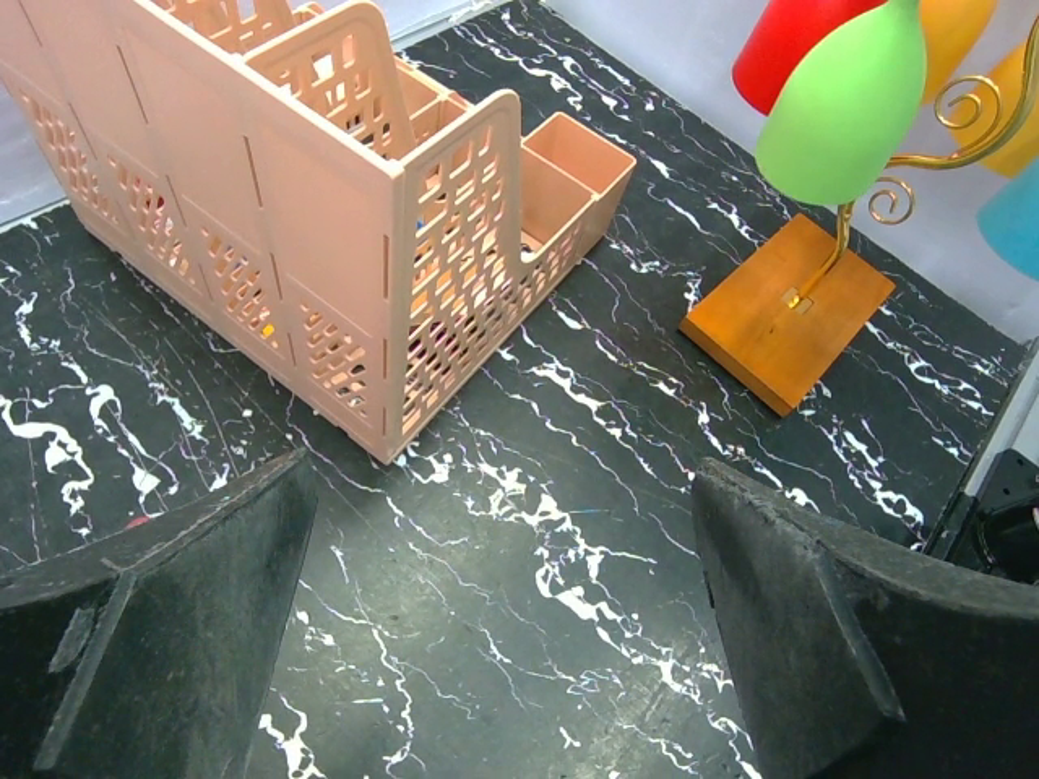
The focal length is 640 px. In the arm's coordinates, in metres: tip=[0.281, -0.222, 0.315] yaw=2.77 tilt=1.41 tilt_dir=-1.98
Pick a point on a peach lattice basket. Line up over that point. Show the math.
Peach lattice basket: at (359, 223)
Spot straight below the gripper: (412, 661)
Error right in the picture ≈ -0.049 m
Error up in the picture ≈ 0.133 m
Picture right, in the arm's axes = (cos(yaw), sin(yaw)) = (cos(2.77), sin(2.77)) = (-0.932, 0.363)
Picture up, in the arm's axes = (-sin(yaw), cos(yaw)) = (-0.363, -0.932)
Move = error right * picture right + error up * picture up = -0.049 * (-0.932, 0.363) + 0.133 * (-0.363, -0.932) = (-0.003, -0.142) m
New position = tip + move = (0.281, -0.222) + (-0.003, -0.142) = (0.278, -0.364) m
Length of the move = sqrt((-0.003)^2 + (-0.142)^2) = 0.142 m
Lined up before moving (within 0.02 m)? 0.142 >= 0.02, so no
